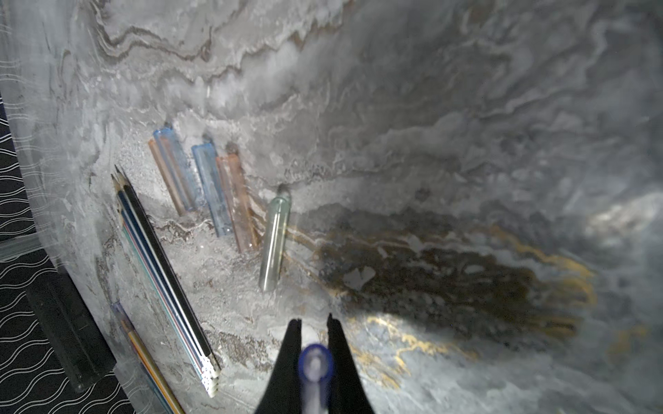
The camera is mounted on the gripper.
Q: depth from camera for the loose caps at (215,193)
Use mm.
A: 130mm
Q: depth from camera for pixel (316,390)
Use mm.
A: 67mm
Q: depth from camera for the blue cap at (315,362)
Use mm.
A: 70mm
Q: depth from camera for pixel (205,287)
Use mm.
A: 173mm
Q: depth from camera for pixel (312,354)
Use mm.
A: 71mm
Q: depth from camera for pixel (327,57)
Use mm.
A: 77mm
